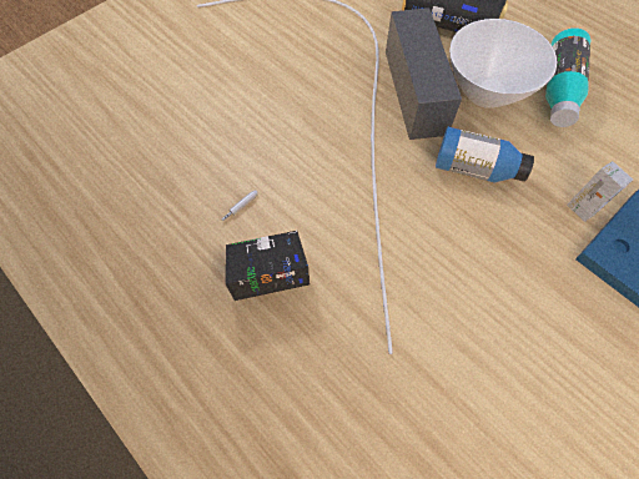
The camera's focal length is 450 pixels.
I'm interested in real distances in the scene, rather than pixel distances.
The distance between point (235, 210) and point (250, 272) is 10.0 centimeters.
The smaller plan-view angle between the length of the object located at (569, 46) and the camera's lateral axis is 73°.
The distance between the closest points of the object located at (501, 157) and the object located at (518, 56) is 4.7 centimeters.
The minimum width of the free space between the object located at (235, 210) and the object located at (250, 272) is 2.8 centimeters.
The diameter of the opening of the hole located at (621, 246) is 1.6 centimeters.
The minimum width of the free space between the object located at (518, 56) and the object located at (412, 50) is 0.5 centimeters.
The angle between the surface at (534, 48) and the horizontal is 67°.
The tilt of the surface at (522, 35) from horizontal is 70°.
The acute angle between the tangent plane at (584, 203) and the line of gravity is 0°.
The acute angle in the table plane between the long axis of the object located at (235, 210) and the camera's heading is 45°.
